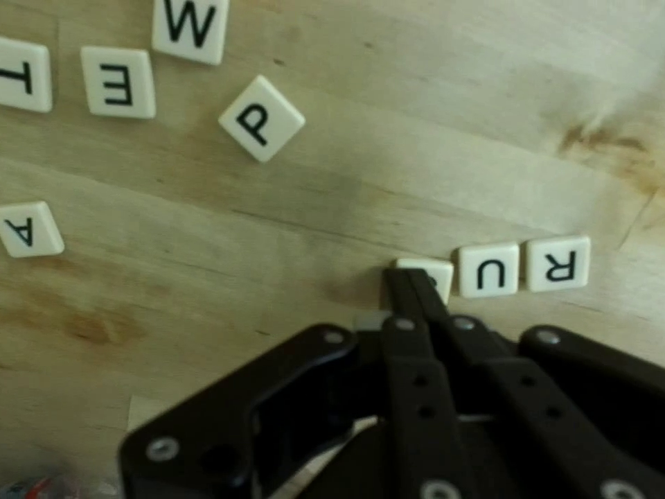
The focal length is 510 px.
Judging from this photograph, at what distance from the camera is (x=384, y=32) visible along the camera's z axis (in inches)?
5.44

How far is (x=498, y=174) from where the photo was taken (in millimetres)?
157

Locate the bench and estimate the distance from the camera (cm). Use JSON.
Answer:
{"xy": [251, 236], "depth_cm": 17.0}

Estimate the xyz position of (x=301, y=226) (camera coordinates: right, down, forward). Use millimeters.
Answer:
(-10, -7, 168)

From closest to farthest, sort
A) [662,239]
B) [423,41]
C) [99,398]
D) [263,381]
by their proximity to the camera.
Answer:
[263,381]
[423,41]
[662,239]
[99,398]

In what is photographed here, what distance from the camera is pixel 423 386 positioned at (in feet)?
0.315

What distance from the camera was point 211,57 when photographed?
138 millimetres

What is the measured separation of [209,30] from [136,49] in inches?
0.92

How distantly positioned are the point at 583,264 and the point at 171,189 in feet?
0.448

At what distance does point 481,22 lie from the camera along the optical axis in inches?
5.37

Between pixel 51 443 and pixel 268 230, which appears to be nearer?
pixel 268 230

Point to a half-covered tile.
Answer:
(441, 274)

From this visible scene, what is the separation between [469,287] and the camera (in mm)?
177

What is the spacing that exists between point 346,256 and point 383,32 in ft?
0.233

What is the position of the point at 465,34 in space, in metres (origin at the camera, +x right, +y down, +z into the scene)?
(0.035, -0.057, 0.138)

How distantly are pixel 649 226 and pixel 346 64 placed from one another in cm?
10.8

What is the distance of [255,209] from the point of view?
6.50 inches

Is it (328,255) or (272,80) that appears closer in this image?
(272,80)

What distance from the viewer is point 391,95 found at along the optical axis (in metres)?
0.146
